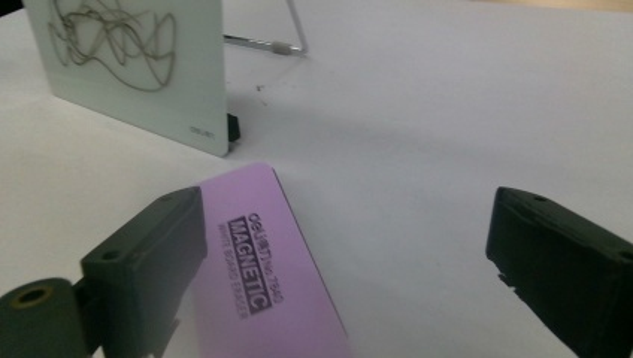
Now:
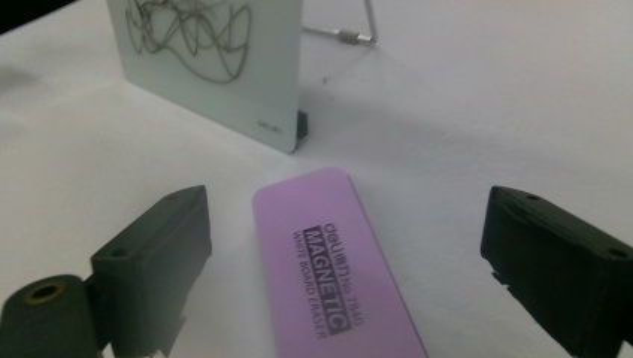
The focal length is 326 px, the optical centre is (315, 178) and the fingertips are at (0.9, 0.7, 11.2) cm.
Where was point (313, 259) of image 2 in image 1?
[237, 246]
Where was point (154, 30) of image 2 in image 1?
[80, 41]
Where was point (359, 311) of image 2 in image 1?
[278, 289]
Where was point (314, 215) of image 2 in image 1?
[239, 207]
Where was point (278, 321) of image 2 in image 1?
[201, 307]
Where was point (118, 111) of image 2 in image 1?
[44, 125]
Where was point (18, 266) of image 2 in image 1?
out of view
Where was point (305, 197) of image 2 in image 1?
[232, 191]
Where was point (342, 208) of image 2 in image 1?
[266, 198]
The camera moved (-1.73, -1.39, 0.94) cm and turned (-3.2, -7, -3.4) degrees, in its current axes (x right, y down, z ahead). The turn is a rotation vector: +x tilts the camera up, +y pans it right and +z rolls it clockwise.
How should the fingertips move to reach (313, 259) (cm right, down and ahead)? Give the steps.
Same point in image 1: (237, 246)
Lens distortion: small
Corrected for the turn = (237, 246) rotated by (3.2, 7, 3.4) degrees = (275, 223)
Parallax in x = 275 − 313 = -38 px
Pixels from centre = 275 − 315 = -40 px
Depth = (focal length × move right − pixels from centre × move ahead) ÷ parallax = (326 × (-1.73) − (-40) × 0.94) ÷ (-38) = (-563.98 − (-37.6)) ÷ (-38) = -526.38 ÷ (-38) = 13.9 cm
Right of the camera = (x − centre x) × depth ÷ focal length = (313 − 315) × 13.9 ÷ 326 = -0.1 cm
Down from the camera = (y − centre y) × depth ÷ focal length = (259 − 178) × 13.9 ÷ 326 = 3.5 cm
From the fingertips = (right, down, depth) − fingertips = (-0.1, 3.5, 13.9) − (0.9, 0.7, 11.2) = (-1.0, 2.8, 2.7) cm
Would the fingertips close on that exact spot? no
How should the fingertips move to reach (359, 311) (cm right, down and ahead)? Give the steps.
Same point in image 1: (278, 289)
Lens distortion: small
Corrected for the turn = (278, 289) rotated by (3.2, 7, 3.4) degrees = (312, 267)
Parallax in x = 312 − 359 = -47 px
Pixels from centre = 312 − 315 = -3 px
Depth = (focal length × move right − pixels from centre × move ahead) ÷ parallax = (326 × (-1.73) − (-3) × 0.94) ÷ (-47) = (-563.98 − (-2.82)) ÷ (-47) = -561.16 ÷ (-47) = 11.9 cm
Right of the camera = (x − centre x) × depth ÷ focal length = (359 − 315) × 11.9 ÷ 326 = 1.6 cm
Down from the camera = (y − centre y) × depth ÷ focal length = (311 − 178) × 11.9 ÷ 326 = 4.9 cm
From the fingertips = (right, down, depth) − fingertips = (1.6, 4.9, 11.9) − (0.9, 0.7, 11.2) = (0.7, 4.2, 0.7) cm
Would the fingertips close on that exact spot? no
